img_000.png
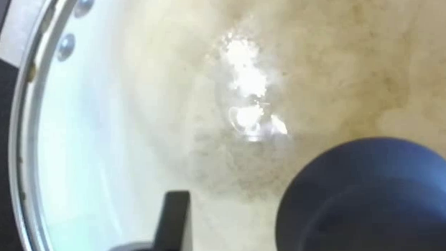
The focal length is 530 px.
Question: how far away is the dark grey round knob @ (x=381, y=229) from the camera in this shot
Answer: approx. 15.0 cm

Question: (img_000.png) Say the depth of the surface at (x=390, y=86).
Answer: approx. 25.8 cm

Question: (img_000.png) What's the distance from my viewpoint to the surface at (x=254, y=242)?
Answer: approx. 28.5 cm

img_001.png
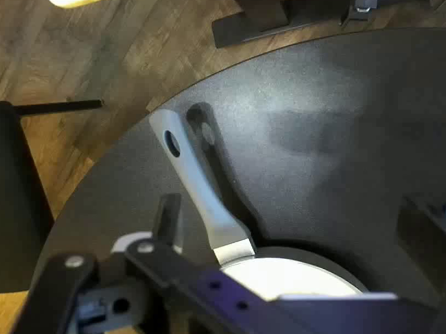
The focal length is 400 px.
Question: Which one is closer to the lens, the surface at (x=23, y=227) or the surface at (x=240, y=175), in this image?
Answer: the surface at (x=240, y=175)

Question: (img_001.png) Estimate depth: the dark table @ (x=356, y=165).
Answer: approx. 47.7 cm

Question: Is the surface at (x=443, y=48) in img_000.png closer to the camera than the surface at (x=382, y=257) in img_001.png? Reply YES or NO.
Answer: YES

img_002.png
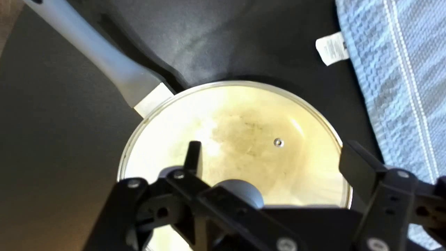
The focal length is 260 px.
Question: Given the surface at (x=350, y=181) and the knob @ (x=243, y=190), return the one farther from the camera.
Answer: the knob @ (x=243, y=190)

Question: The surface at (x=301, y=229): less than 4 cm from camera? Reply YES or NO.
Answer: NO

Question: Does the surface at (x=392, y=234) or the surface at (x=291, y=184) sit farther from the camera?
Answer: the surface at (x=291, y=184)

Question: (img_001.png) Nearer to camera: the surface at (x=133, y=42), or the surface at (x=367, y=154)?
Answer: the surface at (x=367, y=154)

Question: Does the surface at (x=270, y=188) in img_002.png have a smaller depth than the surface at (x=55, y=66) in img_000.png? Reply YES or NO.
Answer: NO

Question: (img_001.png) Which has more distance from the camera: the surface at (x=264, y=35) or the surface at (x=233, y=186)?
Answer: the surface at (x=264, y=35)

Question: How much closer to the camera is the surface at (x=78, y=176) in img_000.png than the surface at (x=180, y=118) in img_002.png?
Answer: 11.6 cm

